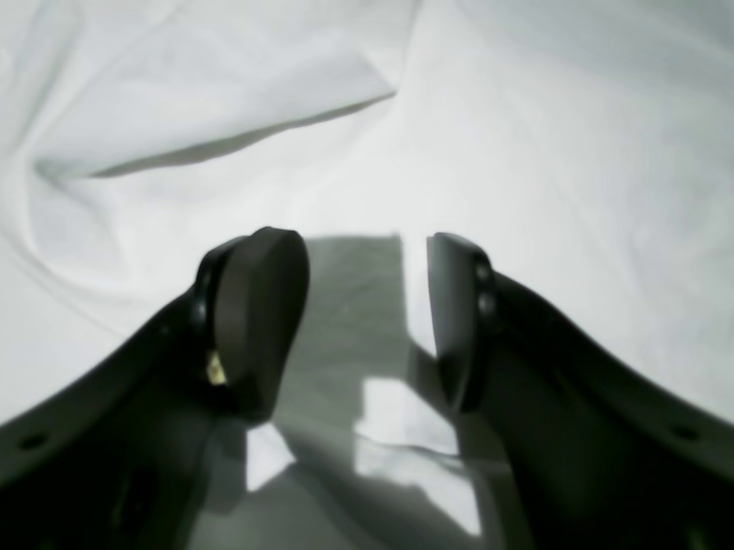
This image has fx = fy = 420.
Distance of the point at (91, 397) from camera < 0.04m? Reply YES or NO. NO.
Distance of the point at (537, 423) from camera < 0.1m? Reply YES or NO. YES.
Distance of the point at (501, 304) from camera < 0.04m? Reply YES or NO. NO.
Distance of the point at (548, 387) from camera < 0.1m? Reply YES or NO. YES.
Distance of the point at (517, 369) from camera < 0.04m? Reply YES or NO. NO.
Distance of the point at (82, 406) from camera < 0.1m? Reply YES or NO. YES.
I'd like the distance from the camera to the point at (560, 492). It's 0.071m away.
